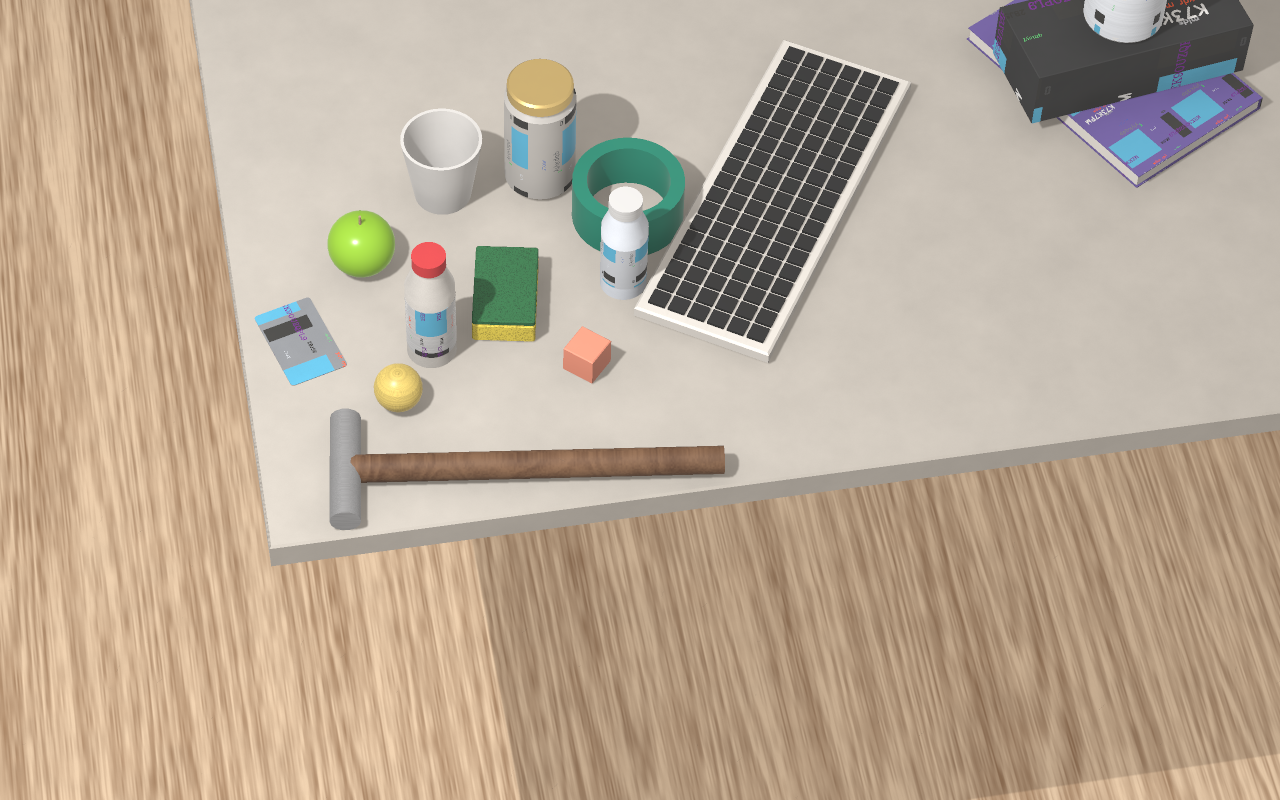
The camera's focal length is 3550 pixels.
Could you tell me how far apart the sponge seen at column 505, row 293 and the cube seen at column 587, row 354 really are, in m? 0.10
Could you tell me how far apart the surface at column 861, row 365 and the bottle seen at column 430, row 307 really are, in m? 0.39
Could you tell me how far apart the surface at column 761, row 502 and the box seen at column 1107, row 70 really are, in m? 0.98
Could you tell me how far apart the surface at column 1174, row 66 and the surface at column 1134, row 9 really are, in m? 0.09
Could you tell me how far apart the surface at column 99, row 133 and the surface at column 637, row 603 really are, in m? 0.97
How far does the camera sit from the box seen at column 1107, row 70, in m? 3.28
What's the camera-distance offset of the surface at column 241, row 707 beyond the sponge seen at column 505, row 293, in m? 0.78
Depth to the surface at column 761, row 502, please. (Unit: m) 4.12
